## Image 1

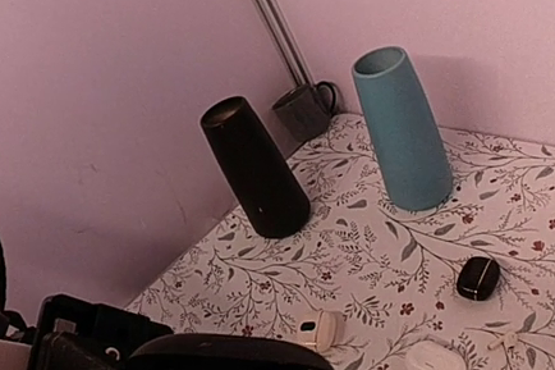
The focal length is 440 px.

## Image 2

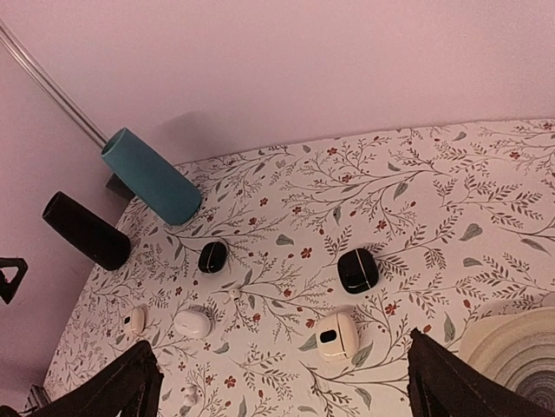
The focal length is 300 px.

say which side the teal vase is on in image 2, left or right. left
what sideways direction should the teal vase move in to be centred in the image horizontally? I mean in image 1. left
